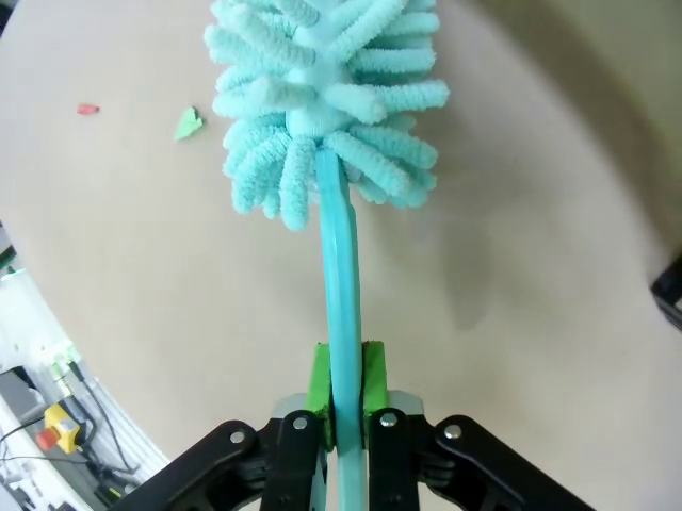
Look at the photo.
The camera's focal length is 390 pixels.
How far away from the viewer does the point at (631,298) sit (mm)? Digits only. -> 178
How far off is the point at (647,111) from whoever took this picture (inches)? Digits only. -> 5.9
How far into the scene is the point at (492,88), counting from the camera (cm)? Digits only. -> 17.4
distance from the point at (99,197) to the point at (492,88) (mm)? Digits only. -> 282
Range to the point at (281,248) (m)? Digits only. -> 0.227
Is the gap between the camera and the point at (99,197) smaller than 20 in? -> yes
